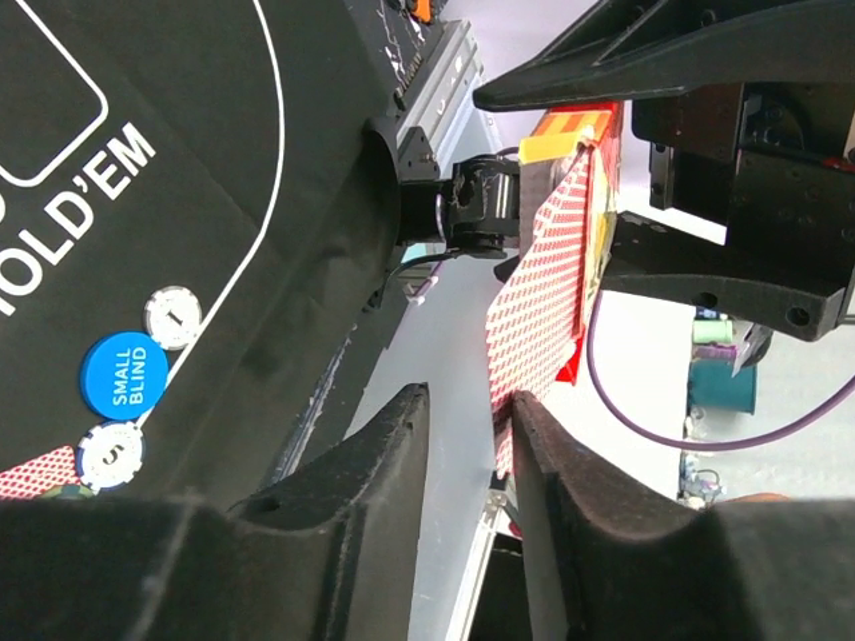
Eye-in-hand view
Q: What's the range from the camera to the blue button at pixel <126, 361>, in centimeters?
A: About 32.5 centimeters.
Q: How wide does the hand have to open to take the blue button at pixel <126, 361>, in centimeters?
A: About 4.7 centimeters.
